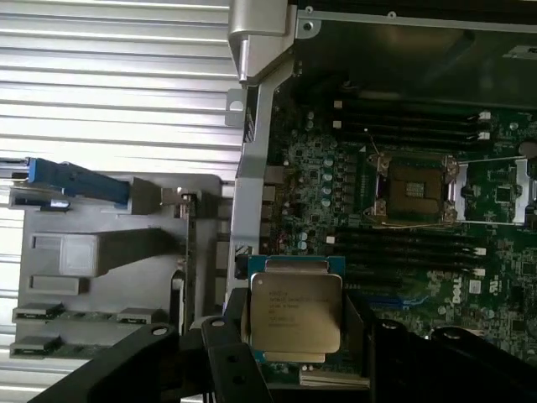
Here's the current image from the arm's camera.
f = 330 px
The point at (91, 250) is 5.5 in above the table.
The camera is 14.2 in above the table.
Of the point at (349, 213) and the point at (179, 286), the point at (349, 213) is lower.
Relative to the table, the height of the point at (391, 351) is 10.4 in.
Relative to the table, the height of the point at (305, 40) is 6.4 in.
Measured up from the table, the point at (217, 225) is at 0.0 in.
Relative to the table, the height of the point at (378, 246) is 0.6 in.
